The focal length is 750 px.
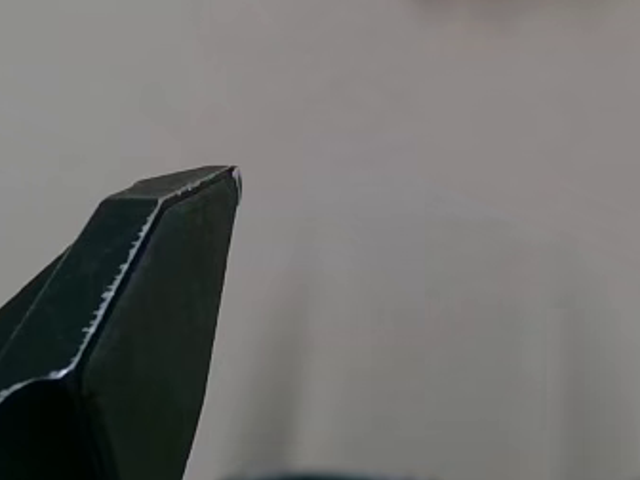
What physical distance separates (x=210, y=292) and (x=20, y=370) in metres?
0.034

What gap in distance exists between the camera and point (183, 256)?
82mm

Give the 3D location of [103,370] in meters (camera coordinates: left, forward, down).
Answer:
(0.017, 0.065, 0.010)

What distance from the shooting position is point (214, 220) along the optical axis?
9.7 centimetres

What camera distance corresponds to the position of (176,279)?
3.15 inches

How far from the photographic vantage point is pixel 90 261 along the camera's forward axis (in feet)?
0.233

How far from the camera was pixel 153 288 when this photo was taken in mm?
73

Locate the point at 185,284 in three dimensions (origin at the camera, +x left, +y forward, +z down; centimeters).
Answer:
(1.4, 8.3, 0.5)

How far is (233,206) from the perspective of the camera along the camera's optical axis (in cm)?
10.6

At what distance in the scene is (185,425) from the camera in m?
0.085

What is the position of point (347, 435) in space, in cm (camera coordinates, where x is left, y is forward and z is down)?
(-0.7, 19.2, 4.8)

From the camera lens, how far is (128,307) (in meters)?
0.068

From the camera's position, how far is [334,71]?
23.4 cm

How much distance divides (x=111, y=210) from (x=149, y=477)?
25 mm
